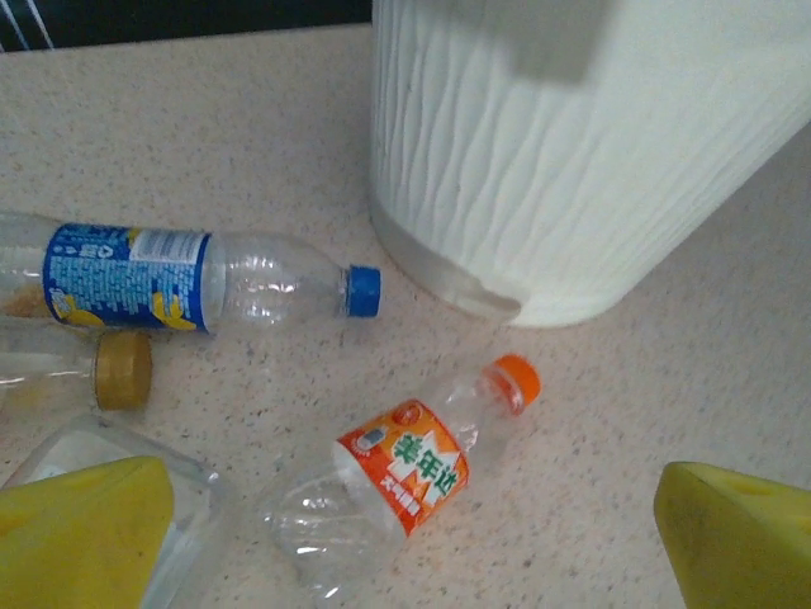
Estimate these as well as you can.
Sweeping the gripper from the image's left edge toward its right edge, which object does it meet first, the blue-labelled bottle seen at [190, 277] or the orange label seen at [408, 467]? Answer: the blue-labelled bottle
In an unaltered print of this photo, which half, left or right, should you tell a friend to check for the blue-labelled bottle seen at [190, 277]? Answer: left
